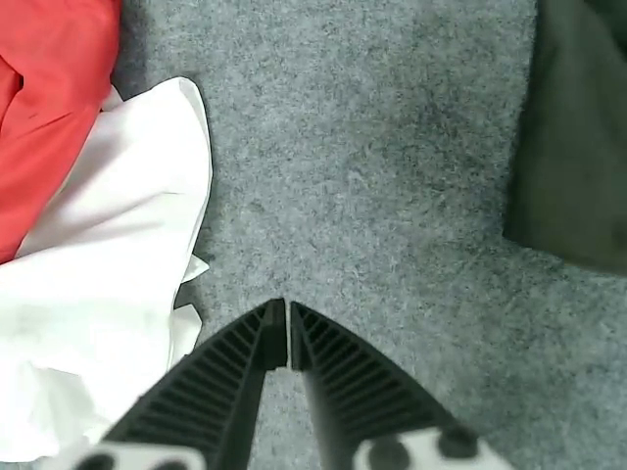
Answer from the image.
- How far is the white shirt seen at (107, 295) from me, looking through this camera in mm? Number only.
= 237
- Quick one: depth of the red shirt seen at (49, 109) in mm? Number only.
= 225
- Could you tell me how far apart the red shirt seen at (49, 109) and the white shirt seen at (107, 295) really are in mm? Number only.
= 100
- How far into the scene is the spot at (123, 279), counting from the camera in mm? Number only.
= 238
